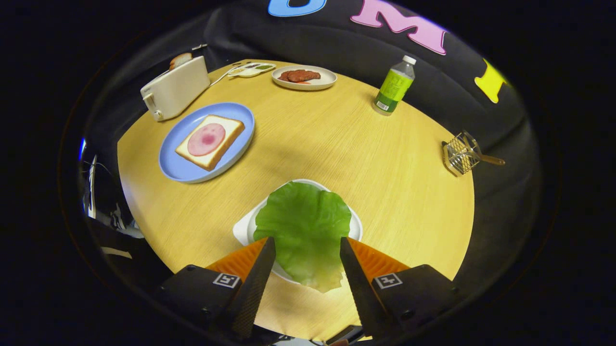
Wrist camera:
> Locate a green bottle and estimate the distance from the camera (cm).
[394, 87], 27.2 cm
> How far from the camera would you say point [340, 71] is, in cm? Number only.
50.0
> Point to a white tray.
[240, 230]
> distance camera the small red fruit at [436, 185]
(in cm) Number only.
no small red fruit visible
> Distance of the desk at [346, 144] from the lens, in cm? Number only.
28.7
